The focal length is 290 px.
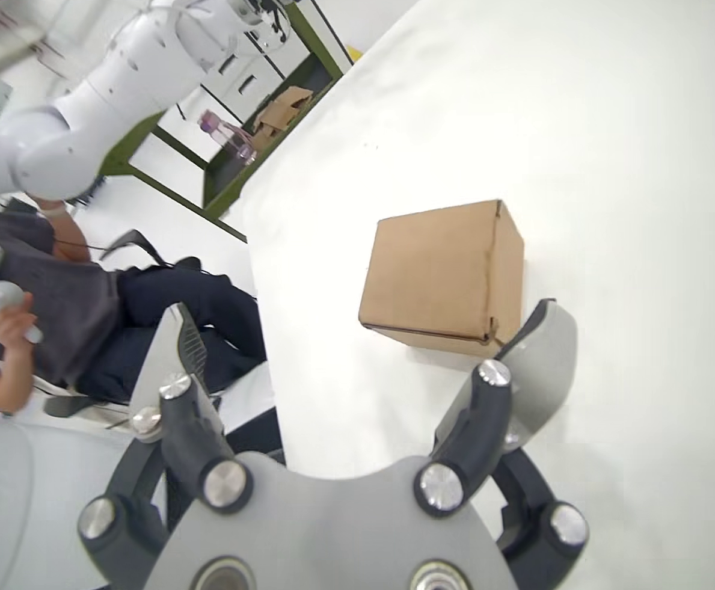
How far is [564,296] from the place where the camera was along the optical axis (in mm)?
197

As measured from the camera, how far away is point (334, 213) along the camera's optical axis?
37.2 cm

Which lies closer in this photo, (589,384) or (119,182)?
(589,384)

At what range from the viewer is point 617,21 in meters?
0.224

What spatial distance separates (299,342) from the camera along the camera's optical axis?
1.100ft

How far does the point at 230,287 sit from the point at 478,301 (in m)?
0.783

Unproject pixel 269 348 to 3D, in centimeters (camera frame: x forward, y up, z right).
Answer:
(36.4, -6.9, -11.6)

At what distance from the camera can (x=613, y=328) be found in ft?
0.576

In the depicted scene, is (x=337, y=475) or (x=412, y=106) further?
(x=412, y=106)

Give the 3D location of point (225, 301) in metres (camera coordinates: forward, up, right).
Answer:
(0.771, -0.019, -0.368)

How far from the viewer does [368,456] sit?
9.59 inches

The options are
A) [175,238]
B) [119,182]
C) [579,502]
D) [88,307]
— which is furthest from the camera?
[119,182]

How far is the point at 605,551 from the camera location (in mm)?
144

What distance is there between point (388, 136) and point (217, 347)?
0.653 meters

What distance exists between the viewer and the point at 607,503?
0.151m

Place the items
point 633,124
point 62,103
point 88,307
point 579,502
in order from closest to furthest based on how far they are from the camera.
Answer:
1. point 579,502
2. point 633,124
3. point 62,103
4. point 88,307

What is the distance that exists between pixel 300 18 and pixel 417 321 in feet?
2.884

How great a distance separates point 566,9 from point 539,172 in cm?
20.2

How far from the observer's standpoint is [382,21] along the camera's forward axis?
1.673 meters

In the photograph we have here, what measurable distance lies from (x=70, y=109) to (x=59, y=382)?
2.245 feet

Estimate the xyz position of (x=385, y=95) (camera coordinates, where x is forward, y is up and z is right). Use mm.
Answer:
(390, 283, 38)

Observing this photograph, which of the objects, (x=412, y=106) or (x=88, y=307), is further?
(x=88, y=307)

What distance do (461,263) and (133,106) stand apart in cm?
47.7
